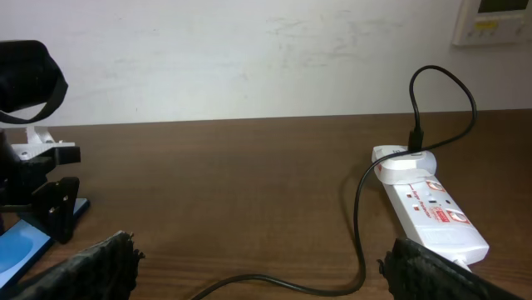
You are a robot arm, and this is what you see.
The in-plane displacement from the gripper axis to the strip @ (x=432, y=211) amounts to 18.8 cm right and 11.6 cm down.
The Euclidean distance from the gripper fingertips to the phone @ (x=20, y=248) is 37.1 cm.
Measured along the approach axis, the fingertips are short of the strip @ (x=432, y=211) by 17.3 cm.
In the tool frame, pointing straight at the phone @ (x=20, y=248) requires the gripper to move down.
